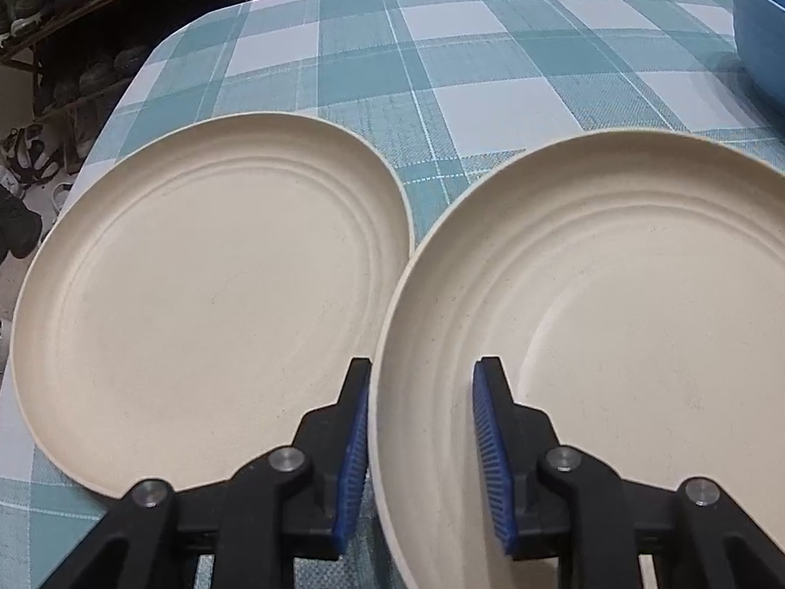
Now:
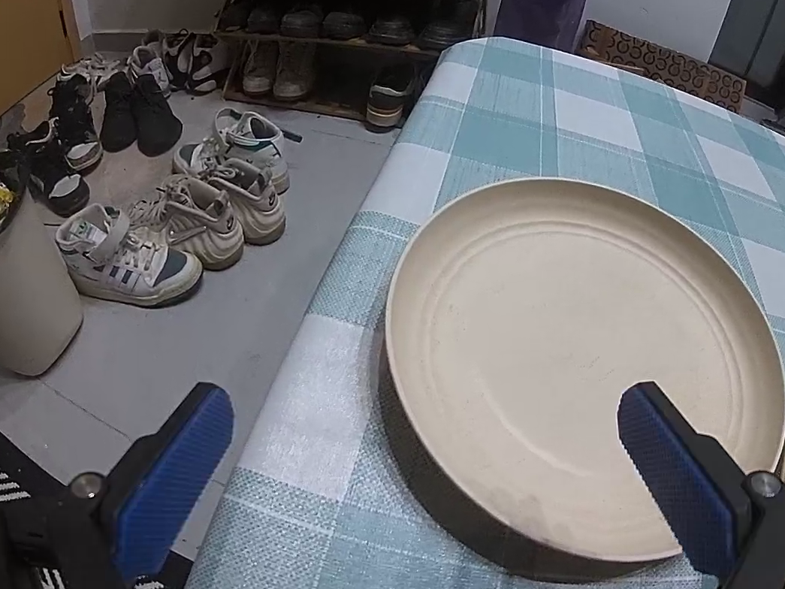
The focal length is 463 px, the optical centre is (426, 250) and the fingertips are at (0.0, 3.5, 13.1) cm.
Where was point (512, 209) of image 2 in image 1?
[142, 181]
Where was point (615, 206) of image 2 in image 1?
[229, 133]
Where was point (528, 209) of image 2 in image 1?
[157, 174]
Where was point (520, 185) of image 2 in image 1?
[135, 159]
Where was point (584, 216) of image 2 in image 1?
[209, 155]
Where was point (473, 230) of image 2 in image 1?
[101, 220]
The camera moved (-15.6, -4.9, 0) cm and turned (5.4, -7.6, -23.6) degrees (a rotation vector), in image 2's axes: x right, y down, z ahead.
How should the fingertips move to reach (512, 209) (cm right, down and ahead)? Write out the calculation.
Same point in image 1: (142, 181)
Lens distortion: too large to triangulate
Depth by eye ≈ 24.2 cm
Right of the camera = (x - centre x) × depth / focal length = (512 - 426) × 24.2 / 463 = 4.5 cm
Down from the camera = (y - centre y) × depth / focal length = (209 - 250) × 24.2 / 463 = -2.1 cm
Offset = (right, down, depth) - fingertips = (4.5, -2.1, 24.2) - (0.0, 3.5, 13.1) = (4.5, -5.6, 11.1) cm
If I closed now, would that point be between the fingertips? no
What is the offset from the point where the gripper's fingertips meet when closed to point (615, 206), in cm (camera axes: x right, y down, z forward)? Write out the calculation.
Same point in image 1: (229, 133)
Lens distortion: too large to triangulate
Depth by eye ≈ 25.0 cm
Right of the camera ≈ 10.9 cm
Down from the camera ≈ -2.5 cm
Offset = (right, down, depth) - fingertips = (10.9, -2.5, 25.0) - (0.0, 3.5, 13.1) = (10.9, -6.0, 11.9) cm
If I closed now, would that point be between the fingertips? no
